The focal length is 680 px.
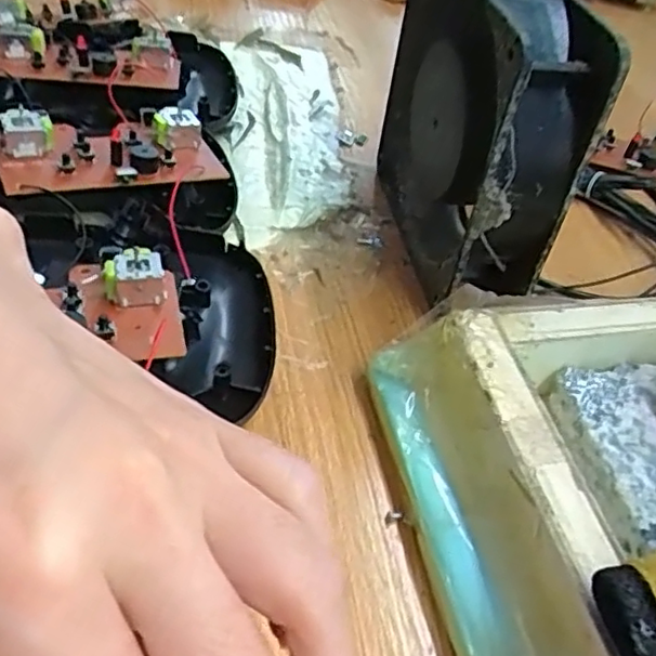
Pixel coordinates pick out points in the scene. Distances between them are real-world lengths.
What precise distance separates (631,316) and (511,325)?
47 mm

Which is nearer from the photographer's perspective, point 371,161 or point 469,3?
point 469,3

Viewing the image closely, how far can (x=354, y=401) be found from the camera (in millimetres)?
256

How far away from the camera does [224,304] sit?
269 millimetres

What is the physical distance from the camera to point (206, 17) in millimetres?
469

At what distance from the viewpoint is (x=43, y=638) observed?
0.357ft

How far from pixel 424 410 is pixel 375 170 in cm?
17.5

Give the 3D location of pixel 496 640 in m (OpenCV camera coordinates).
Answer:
(0.046, 0.085, 0.186)

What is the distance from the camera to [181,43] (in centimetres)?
39.5

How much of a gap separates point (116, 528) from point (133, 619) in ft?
0.06

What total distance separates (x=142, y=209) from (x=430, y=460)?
0.520 feet

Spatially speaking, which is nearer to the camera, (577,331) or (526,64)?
(526,64)

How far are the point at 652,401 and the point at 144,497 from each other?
7.46 inches

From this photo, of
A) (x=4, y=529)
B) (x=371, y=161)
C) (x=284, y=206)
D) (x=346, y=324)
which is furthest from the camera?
(x=371, y=161)

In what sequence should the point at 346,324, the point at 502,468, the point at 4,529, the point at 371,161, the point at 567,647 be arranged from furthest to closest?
the point at 371,161 > the point at 346,324 > the point at 502,468 > the point at 567,647 > the point at 4,529

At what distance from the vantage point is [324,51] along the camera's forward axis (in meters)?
0.46

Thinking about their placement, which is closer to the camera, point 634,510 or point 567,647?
point 567,647

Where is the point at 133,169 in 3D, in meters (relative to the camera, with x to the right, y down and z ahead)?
(-0.081, -0.067, 0.288)

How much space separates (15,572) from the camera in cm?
10.8

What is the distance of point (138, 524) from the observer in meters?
0.12

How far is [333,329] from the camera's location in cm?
28.0

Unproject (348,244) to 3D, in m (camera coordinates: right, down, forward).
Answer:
(0.010, -0.040, 0.321)

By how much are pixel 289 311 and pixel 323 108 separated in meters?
0.17
